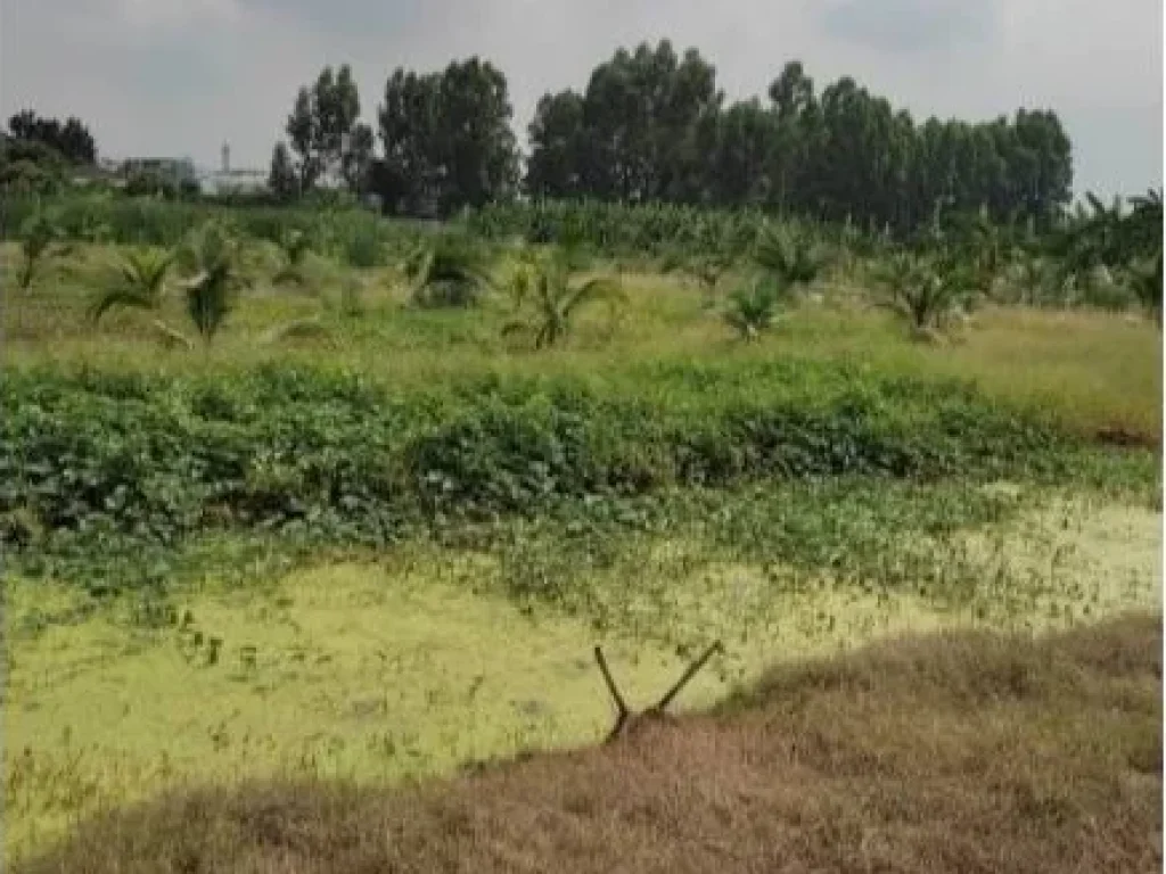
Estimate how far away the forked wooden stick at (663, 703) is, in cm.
341.4
